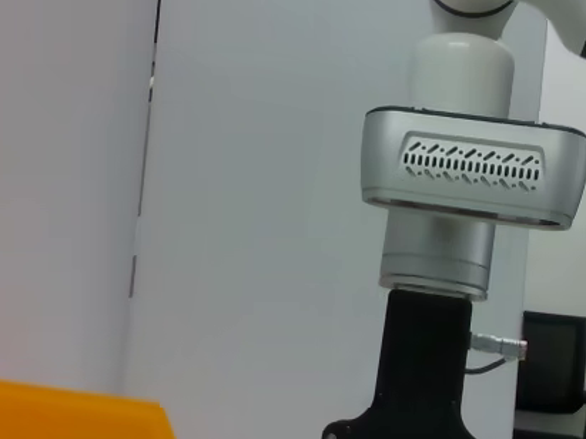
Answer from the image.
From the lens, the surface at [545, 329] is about 2653 millimeters away.
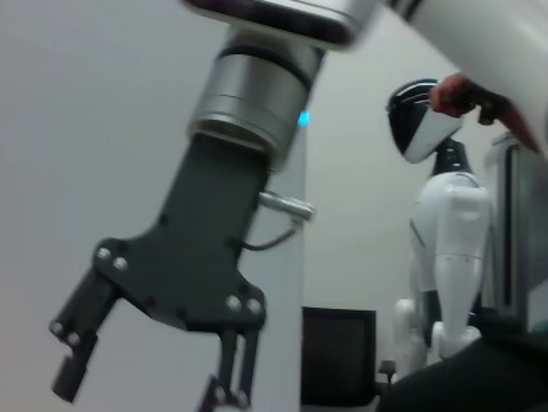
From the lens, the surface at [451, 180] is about 1979 millimeters away.
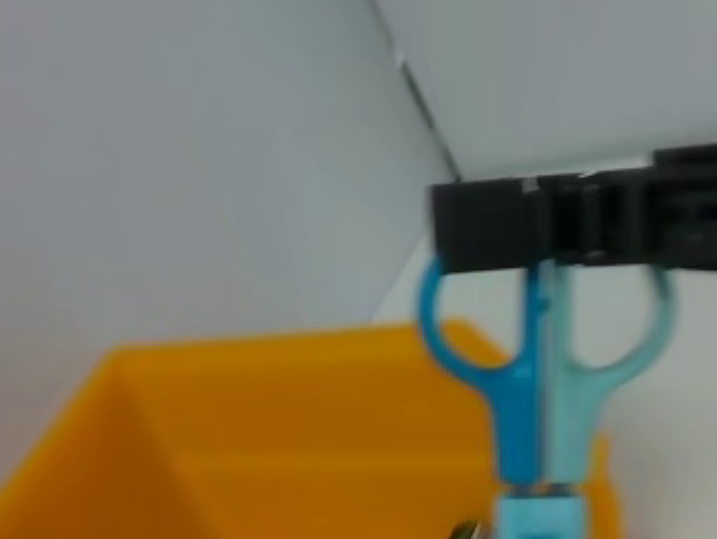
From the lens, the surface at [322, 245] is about 731 millimeters away.
